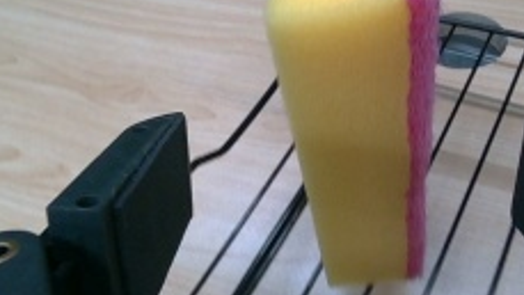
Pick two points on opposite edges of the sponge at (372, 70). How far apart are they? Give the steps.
True size ≈ 2.9 cm
Edge pixels: (278, 70), (433, 70)
Apparent size = 433 - 278 = 155 px
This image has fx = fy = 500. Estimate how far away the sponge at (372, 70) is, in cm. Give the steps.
Depth = focal length · true size / apparent size = 500 · 2.9 / 155 = 9.4 cm
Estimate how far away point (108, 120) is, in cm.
28.3
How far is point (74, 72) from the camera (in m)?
0.32
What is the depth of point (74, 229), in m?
0.07
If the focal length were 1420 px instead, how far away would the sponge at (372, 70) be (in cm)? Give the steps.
Depth = focal length · true size / apparent size = 1420 · 2.9 / 155 = 26.6 cm
